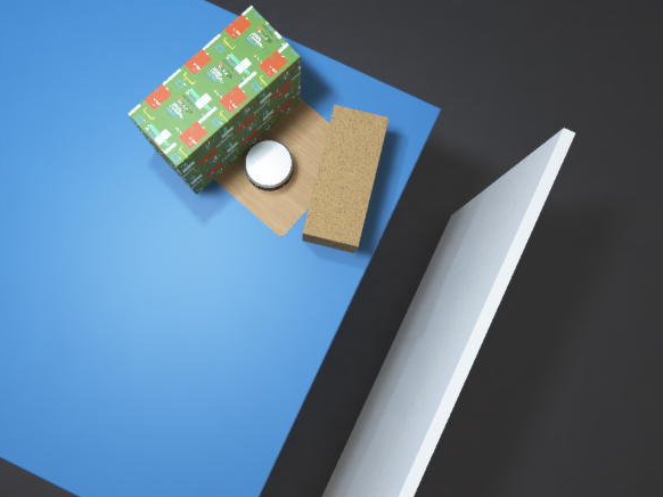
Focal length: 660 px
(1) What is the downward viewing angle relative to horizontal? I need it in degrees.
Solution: 82
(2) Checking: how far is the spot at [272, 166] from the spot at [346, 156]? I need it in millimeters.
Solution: 132
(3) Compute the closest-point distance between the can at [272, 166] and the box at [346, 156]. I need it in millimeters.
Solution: 44
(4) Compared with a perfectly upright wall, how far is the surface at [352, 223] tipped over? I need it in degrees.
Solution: 90
